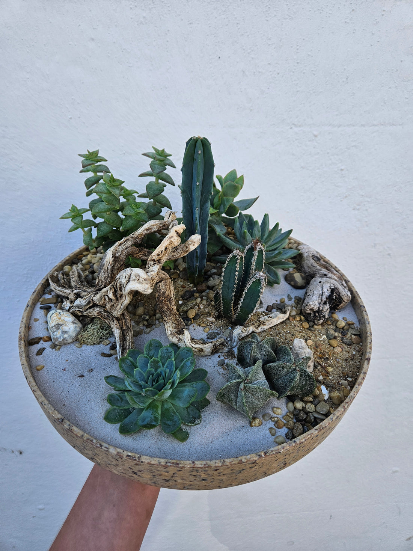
- Which is nearer to the camera, would you say: the white rock seen at (62, 326) or the round ceramic bowl?
- the round ceramic bowl
- Please verify whether the lens is less than 0.3 m from the weathered wood piece seen at (321, 286).
- no
- What's the as-the-crow-flies distance from the green succulent rosette seen at (158, 390) to the terrarium arrangement seen at (196, 310)? No need to be exact.
- 0.13 m
- Please report how much more distance separates the camera from the spot at (106, 230) than from the green succulent rosette seen at (158, 390). No need to be exact.
- 0.09 m
- Where along the depth axis is the twisted driftwood seen at (145, 283), counting from the camera? No need to be exact.
- 0.52 m
- The round ceramic bowl seen at (175, 467) is how far from the spot at (106, 230)? No need to be exact.
- 0.24 m
- Give the depth of the terrarium arrangement relative to the camera. No need to be exact.
- 0.59 m
- For this image, determine the depth of the spot at (91, 232). No need to be exact.
- 0.60 m
